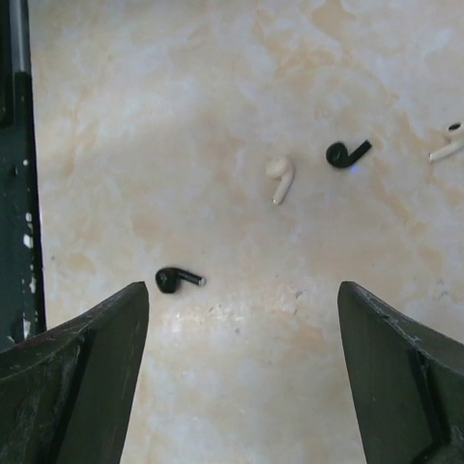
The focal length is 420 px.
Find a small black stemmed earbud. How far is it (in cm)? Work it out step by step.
Location: (170, 275)
Opposite edges: (157, 283), (194, 273)
Apparent size = sqrt((194 - 157)^2 + (283 - 273)^2) = 38 px
True size ≈ 2.5 cm
Distance = focal length * true size / apparent size = 420 * 2.5 / 38 = 27.6 cm
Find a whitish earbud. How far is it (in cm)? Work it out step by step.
Location: (280, 168)
Opposite edges: (277, 159), (285, 194)
Apparent size = sqrt((285 - 277)^2 + (194 - 159)^2) = 36 px
True size ≈ 2.4 cm
Distance = focal length * true size / apparent size = 420 * 2.4 / 36 = 28.0 cm
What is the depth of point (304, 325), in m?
0.263
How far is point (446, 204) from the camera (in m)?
0.265
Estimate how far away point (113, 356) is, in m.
0.109
